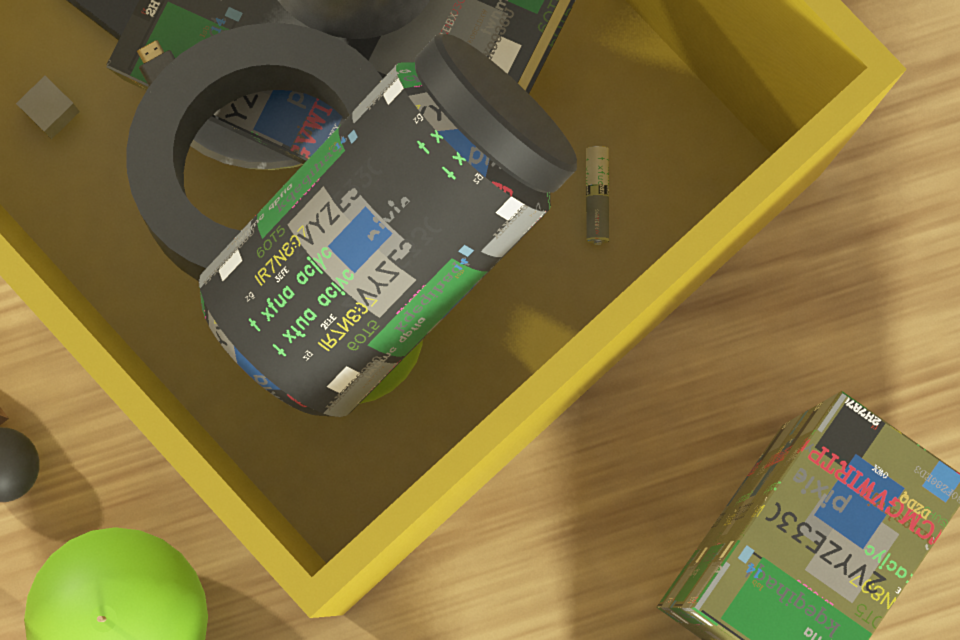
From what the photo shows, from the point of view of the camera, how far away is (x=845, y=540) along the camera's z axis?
897 millimetres

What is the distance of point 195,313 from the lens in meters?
1.081

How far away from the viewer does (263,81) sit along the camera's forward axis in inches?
39.21

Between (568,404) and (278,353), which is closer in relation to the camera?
(278,353)

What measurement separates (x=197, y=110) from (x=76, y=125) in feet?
0.408

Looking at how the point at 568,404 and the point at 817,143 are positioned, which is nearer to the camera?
the point at 817,143

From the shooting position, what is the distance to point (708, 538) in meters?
1.044

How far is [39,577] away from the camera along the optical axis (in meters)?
1.016

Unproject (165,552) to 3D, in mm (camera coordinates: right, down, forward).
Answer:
(-137, 101, 1019)

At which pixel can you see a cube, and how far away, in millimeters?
[48,107], 1074 millimeters

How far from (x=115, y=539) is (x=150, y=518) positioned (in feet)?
0.190

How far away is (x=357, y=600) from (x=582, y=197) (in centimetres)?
21.2

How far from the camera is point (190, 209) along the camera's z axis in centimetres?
96.1

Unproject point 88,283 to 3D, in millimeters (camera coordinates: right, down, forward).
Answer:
(-181, -17, 1082)

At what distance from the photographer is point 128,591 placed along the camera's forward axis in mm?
998

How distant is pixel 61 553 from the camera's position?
1.017 m

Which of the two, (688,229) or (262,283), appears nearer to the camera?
(262,283)

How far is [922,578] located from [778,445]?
0.357ft
